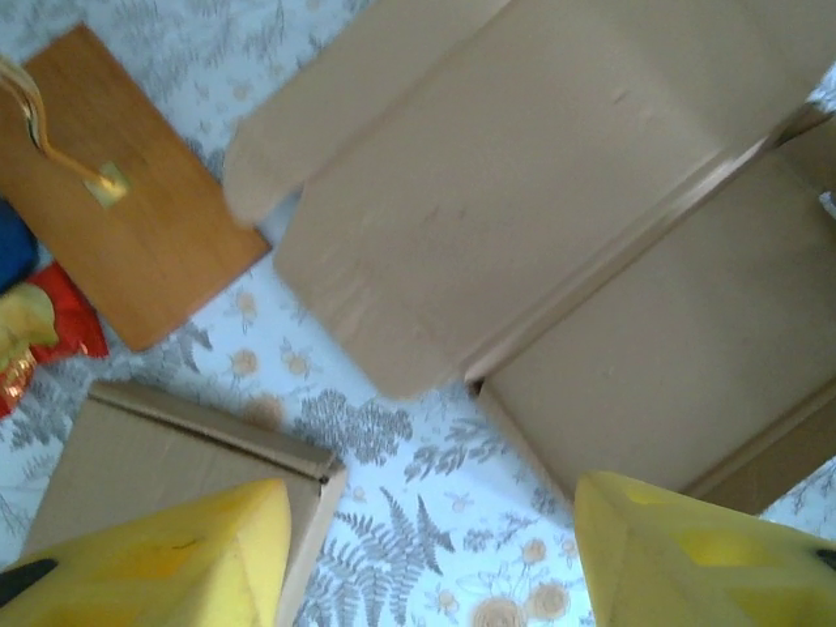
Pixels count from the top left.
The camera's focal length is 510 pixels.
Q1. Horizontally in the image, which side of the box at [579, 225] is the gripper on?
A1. left

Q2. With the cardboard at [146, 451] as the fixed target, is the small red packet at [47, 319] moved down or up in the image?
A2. down

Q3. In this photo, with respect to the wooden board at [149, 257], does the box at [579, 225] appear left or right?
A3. right

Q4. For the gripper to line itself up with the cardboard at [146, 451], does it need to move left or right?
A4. left

